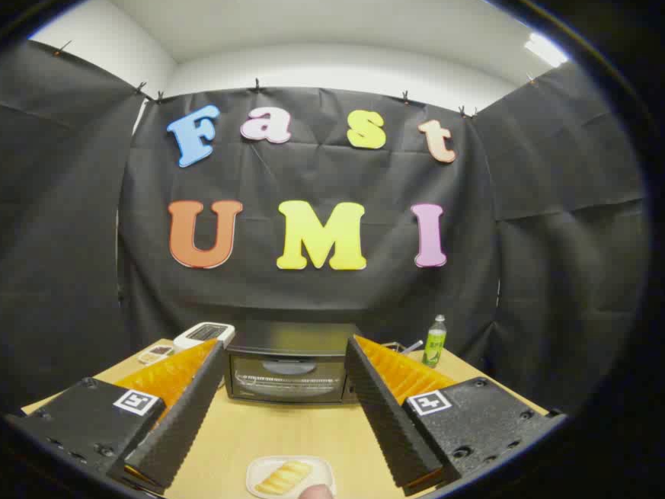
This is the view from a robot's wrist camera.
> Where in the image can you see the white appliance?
x=204, y=334
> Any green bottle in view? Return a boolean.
True
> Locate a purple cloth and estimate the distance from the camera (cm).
I don't see the purple cloth anywhere in the frame.
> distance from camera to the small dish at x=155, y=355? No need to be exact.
Approx. 55cm
